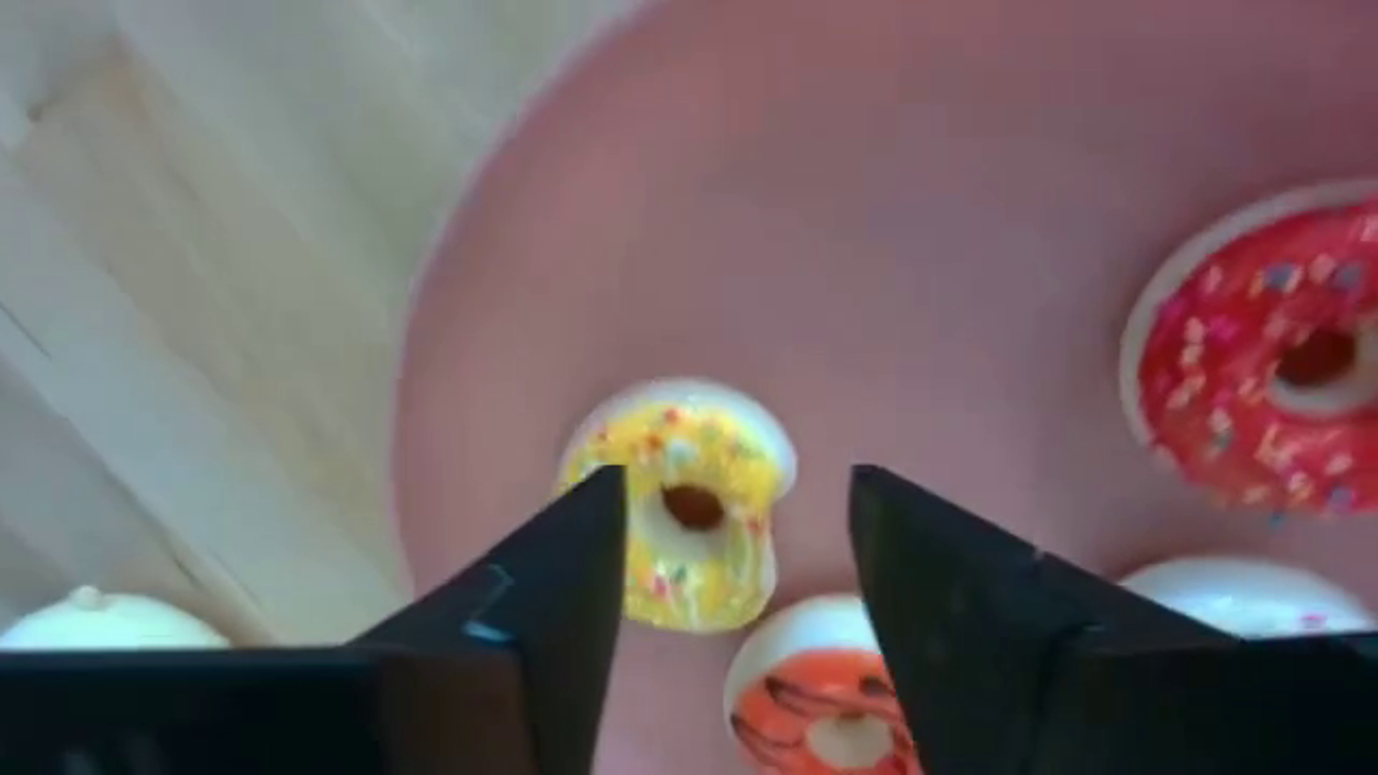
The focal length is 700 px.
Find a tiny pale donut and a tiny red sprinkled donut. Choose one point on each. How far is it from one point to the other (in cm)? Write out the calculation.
Tiny pale donut: at (700, 444), depth ≈ 13.1 cm
Tiny red sprinkled donut: at (1252, 332), depth ≈ 10.1 cm
Difference in the image plane ≈ 8.2 cm
Depth difference = 13.1 - 10.1 = 3.0 cm
Distance = sqrt(difference in the image plane^2 + depth difference^2) = sqrt(8.2^2 + 3.0^2) = 8.7 cm
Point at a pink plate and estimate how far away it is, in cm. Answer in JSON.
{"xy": [840, 205], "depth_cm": 12.6}
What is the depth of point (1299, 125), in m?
0.103
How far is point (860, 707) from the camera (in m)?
0.141
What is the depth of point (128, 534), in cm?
18.7
